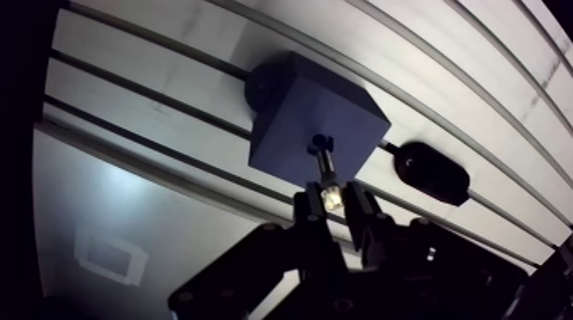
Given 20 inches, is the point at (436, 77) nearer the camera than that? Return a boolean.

True

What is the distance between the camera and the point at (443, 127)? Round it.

12 inches.

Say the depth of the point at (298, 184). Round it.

9 inches.

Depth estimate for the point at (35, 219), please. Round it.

13 inches.

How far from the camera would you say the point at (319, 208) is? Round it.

6 inches.

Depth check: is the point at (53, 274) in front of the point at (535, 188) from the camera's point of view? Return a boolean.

False

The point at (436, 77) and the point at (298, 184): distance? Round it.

6 inches.

